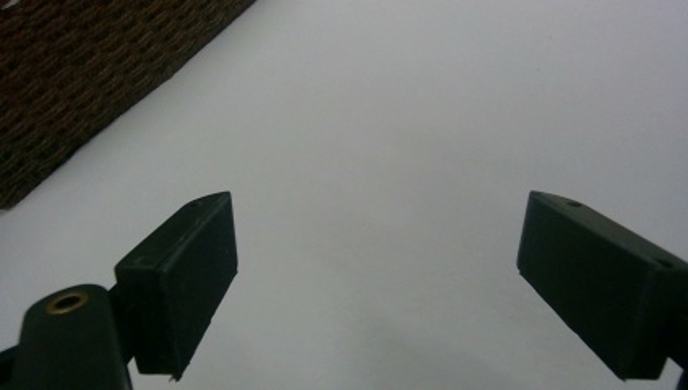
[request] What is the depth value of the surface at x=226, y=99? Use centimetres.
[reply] 31.8 cm
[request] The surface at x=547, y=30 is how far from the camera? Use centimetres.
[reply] 27.1 cm
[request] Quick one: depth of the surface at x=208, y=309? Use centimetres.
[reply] 8.2 cm
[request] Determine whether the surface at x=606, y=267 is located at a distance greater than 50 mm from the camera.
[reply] yes
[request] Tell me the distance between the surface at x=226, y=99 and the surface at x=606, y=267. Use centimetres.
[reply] 31.0 cm
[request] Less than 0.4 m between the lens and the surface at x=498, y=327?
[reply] yes
